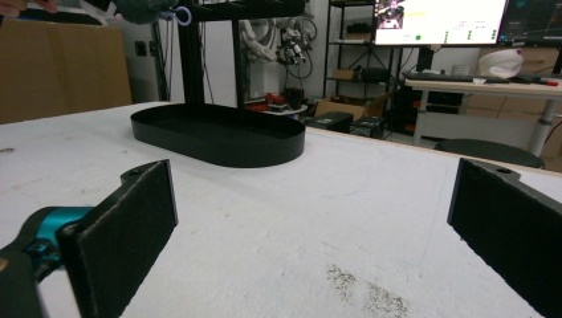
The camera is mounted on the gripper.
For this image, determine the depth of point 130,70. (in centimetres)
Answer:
222.2
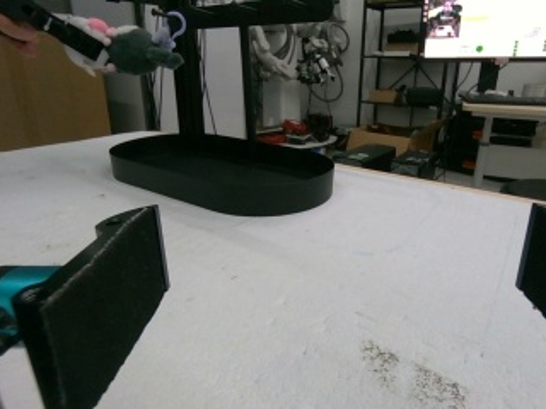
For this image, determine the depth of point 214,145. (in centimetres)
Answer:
54.3
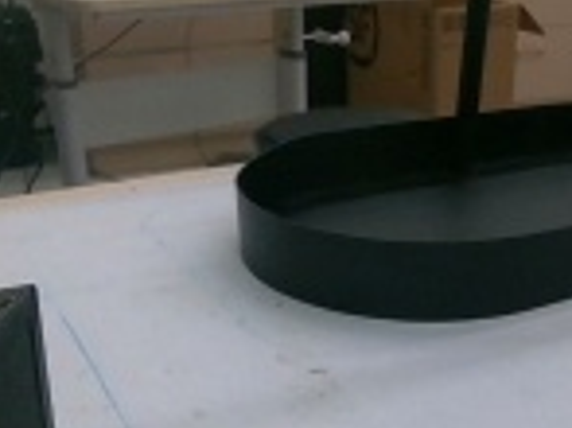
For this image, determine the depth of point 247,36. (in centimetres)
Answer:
212.8
